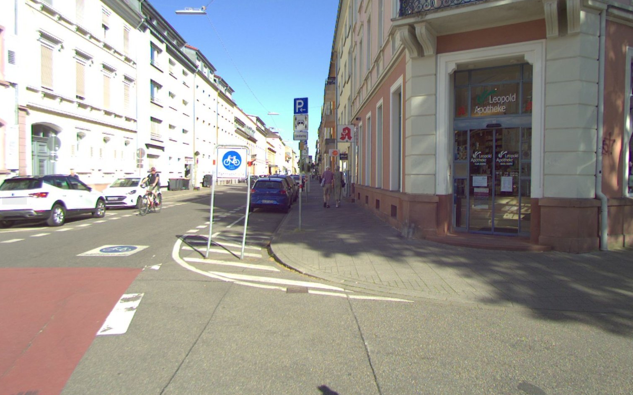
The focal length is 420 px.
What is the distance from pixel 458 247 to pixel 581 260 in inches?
77.0

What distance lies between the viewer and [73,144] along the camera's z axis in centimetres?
2202

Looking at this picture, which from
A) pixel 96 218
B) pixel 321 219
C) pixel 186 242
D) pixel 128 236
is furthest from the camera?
pixel 96 218

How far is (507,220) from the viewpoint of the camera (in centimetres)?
1043

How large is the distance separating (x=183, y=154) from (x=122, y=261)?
113 feet

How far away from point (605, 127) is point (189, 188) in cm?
3491

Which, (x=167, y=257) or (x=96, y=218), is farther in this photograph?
(x=96, y=218)

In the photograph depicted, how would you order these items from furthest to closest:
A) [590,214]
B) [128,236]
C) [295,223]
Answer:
[295,223] → [128,236] → [590,214]

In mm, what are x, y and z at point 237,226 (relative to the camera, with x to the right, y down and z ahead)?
(-2397, 856, 12724)

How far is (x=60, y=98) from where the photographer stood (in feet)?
68.5

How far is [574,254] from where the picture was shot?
23.3 ft

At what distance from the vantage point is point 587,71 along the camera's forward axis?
7.05 m

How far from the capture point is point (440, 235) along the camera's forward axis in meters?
8.35

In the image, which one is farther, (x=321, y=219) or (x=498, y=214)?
(x=321, y=219)

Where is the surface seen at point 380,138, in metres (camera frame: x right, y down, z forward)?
(2.16, -1.93, 13.99)

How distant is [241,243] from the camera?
32.1ft

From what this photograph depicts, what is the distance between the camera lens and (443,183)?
27.9 ft

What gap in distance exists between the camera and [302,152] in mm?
22220

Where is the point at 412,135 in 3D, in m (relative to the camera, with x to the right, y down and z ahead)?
(2.05, -1.26, 8.73)

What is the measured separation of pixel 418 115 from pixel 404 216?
2.22 metres

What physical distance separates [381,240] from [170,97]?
112 feet

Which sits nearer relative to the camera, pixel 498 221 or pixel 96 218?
pixel 498 221

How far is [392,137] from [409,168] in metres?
2.55
